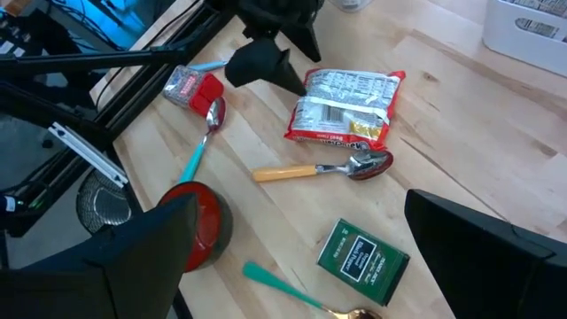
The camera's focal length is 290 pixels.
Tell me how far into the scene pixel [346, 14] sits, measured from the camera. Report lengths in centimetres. Depth: 44.9 centimetres.
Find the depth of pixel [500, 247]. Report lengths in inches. Its depth is about 2.6 inches.
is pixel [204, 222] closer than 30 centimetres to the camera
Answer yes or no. no
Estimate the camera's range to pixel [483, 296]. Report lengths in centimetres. I'd say 7.3 centimetres.
